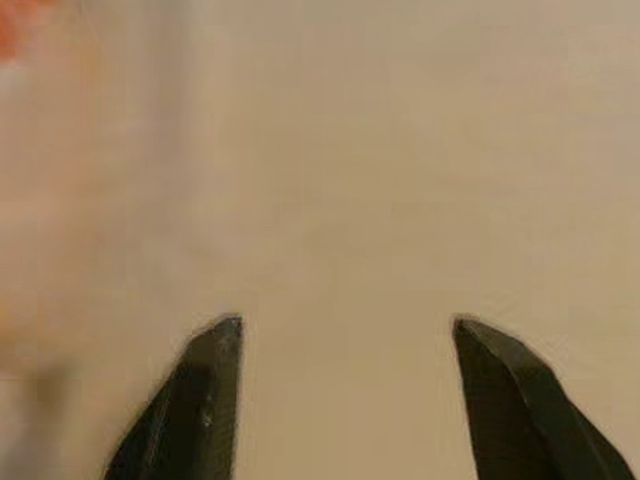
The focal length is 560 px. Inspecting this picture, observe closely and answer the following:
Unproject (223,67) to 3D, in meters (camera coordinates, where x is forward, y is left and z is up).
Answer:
(0.267, 0.046, 0.082)

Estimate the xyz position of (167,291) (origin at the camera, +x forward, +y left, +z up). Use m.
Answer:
(0.194, 0.053, -0.018)

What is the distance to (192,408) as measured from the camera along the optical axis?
7.7 cm

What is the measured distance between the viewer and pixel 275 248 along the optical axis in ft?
0.71

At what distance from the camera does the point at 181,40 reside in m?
0.27

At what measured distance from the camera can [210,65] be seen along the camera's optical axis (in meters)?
0.27

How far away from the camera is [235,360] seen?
0.10m

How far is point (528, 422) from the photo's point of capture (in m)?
0.08

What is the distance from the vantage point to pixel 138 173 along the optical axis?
0.724 feet

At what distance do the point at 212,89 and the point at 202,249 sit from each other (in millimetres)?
87

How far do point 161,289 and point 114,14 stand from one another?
0.487 feet

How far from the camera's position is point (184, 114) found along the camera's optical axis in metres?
0.24

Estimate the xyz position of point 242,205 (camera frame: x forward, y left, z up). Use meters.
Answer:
(0.226, 0.031, 0.014)

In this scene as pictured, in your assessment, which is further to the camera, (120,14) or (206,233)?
(120,14)

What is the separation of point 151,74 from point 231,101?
38 millimetres

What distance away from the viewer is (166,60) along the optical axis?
0.26 metres

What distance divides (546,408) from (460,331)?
3.0 cm

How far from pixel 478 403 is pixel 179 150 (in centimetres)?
17.4
